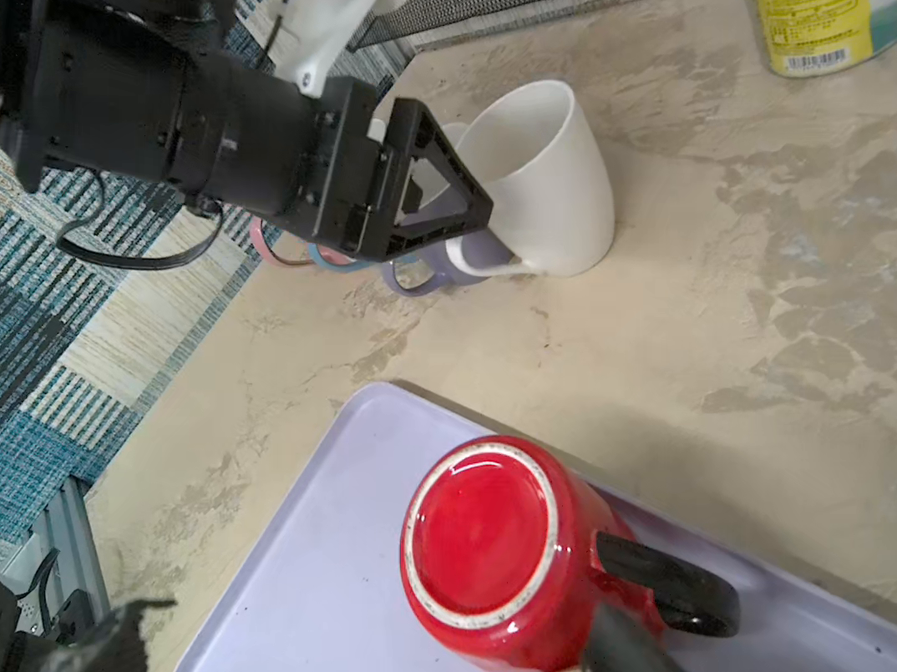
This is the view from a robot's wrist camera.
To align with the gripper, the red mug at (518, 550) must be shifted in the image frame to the left.
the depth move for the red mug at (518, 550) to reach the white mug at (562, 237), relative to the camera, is farther
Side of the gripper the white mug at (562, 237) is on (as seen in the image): right
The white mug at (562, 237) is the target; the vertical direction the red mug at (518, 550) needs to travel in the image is up.
